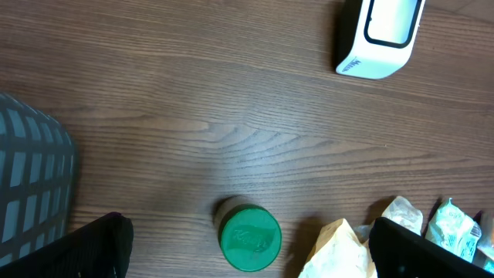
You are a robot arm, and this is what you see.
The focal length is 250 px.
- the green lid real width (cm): 6
